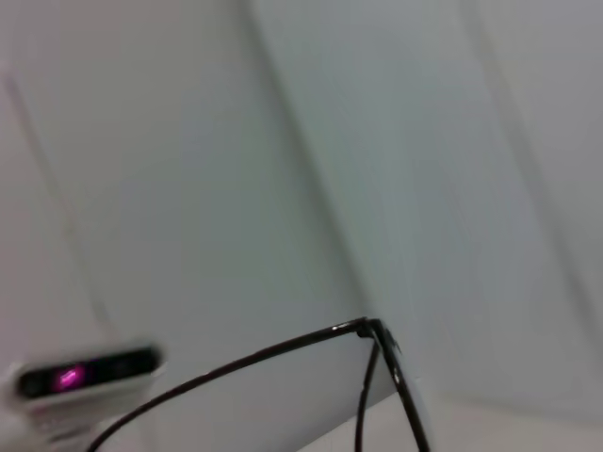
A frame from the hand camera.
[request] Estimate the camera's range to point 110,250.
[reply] About 731 millimeters
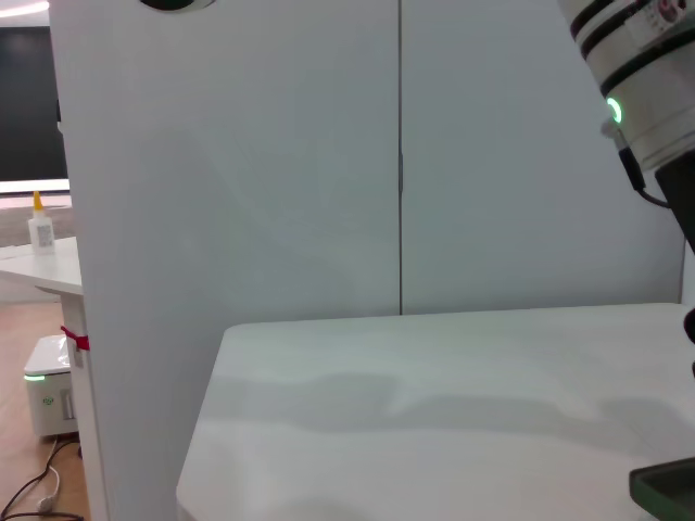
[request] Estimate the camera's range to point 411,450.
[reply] About 490 millimeters
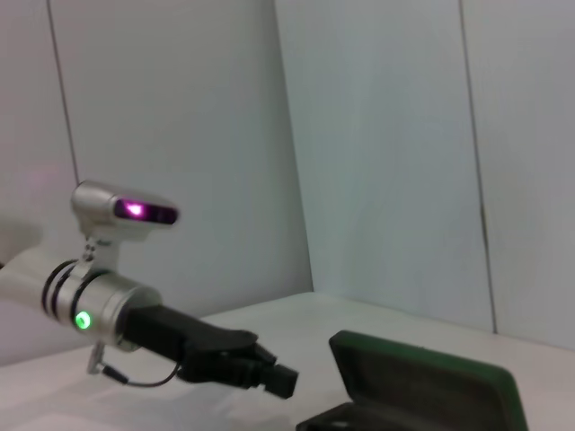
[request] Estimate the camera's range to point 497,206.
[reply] About 590 millimeters
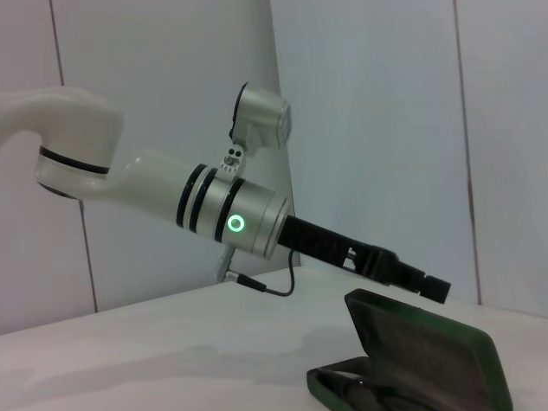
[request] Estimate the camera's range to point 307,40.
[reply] About 822 millimeters
